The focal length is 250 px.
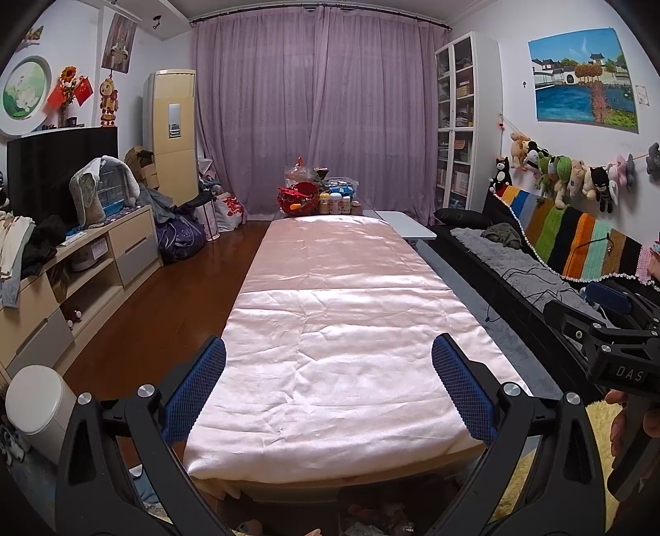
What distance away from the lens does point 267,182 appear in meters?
2.436

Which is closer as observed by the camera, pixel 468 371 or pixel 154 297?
pixel 468 371

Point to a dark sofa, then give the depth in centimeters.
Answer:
(516, 263), 115.9 centimeters

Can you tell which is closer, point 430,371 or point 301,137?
point 430,371

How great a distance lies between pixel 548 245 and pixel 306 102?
234.4 cm

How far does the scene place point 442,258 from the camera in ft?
5.601

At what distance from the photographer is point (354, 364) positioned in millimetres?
394

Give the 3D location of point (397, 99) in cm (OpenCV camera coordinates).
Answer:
(67.4, -167.2, 210.9)

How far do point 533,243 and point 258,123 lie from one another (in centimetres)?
255.0

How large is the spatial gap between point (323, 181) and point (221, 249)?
3.471 feet

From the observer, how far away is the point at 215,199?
2.137 meters

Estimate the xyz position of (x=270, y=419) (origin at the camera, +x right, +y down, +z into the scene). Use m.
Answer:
(-0.081, 0.208, 0.292)

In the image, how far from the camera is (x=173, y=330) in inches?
40.25

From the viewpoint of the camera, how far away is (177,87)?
1522 millimetres

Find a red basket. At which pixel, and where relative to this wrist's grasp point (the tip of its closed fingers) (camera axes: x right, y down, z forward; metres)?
[299,203], offset (-0.152, -0.342, 1.087)

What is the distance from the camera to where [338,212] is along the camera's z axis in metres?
1.270

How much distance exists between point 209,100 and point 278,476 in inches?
111.37

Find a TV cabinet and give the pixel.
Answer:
[82,263]

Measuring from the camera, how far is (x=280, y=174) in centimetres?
240.4

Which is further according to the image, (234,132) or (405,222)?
(234,132)

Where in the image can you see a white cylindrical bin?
(35, 406)
